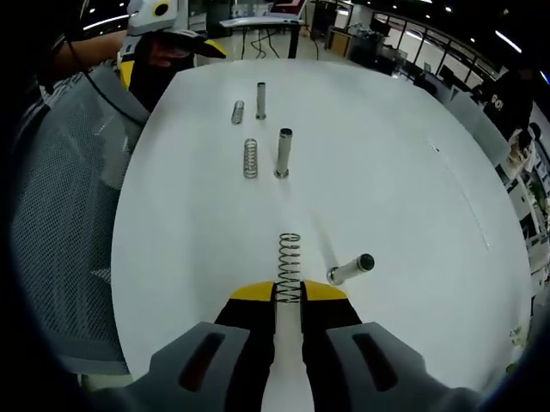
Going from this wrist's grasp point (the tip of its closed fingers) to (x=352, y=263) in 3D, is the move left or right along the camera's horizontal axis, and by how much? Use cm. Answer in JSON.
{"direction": "right", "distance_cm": 4.2}

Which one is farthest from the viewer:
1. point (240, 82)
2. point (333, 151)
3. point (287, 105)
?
point (240, 82)

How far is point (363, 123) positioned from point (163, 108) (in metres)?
0.39

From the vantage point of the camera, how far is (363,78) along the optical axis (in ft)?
1.53

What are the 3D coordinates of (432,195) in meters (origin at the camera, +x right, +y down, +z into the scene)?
(0.235, -0.012, 0.215)

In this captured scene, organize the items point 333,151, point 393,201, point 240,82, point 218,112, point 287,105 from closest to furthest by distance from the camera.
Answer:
point 393,201 → point 333,151 → point 218,112 → point 287,105 → point 240,82

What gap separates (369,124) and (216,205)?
294 mm

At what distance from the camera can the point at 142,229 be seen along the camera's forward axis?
0.15m

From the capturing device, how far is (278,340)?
0.382ft

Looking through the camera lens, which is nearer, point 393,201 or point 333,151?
point 393,201

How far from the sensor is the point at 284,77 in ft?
1.22

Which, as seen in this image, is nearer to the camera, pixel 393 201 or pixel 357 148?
pixel 393 201

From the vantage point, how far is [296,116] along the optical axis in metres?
0.27

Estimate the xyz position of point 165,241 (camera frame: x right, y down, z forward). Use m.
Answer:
(-0.115, 0.038, 0.149)

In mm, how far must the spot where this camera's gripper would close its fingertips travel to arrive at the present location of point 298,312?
31

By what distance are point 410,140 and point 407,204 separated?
0.18m

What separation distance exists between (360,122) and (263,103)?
0.580ft

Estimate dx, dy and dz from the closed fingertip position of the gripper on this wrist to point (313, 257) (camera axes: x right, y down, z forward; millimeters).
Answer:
(23, -13, 32)

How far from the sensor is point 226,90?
31.4 cm

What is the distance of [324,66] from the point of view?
47.6 cm

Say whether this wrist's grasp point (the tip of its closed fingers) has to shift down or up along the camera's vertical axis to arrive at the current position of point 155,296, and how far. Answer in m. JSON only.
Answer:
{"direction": "down", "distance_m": 0.024}

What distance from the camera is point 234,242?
158 millimetres

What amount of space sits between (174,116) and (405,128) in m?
0.47

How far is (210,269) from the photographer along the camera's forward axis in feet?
0.47

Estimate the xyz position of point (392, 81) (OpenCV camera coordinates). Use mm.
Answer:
(479, -535, 556)

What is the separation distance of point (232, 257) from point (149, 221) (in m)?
0.10

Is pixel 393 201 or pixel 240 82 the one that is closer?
pixel 393 201
